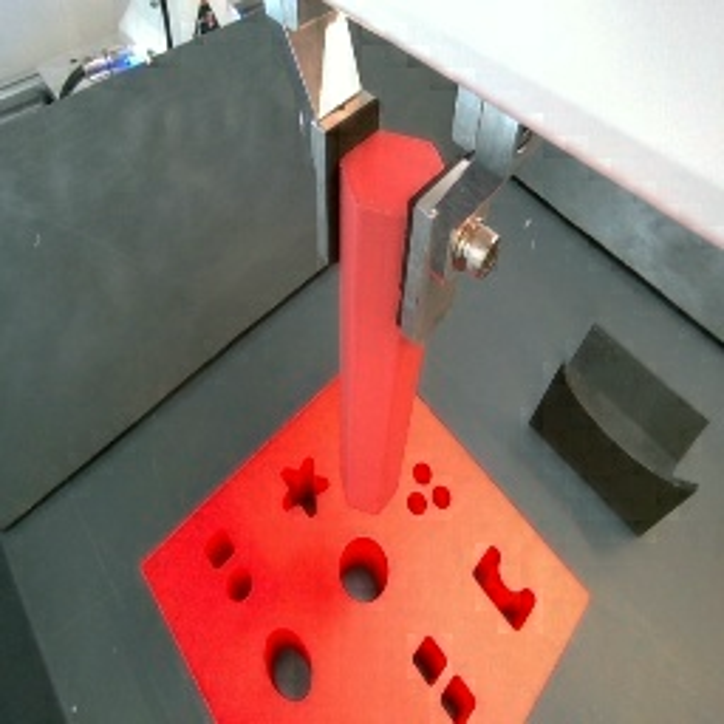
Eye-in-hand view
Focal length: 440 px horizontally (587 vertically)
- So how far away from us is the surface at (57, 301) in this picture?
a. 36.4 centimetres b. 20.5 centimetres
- a
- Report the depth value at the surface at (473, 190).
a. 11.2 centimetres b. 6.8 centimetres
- a
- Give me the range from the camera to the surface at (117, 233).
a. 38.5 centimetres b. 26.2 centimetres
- a
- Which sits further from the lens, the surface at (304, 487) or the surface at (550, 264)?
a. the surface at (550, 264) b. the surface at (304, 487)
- a
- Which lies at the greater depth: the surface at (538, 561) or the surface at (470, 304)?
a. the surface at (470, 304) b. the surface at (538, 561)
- a
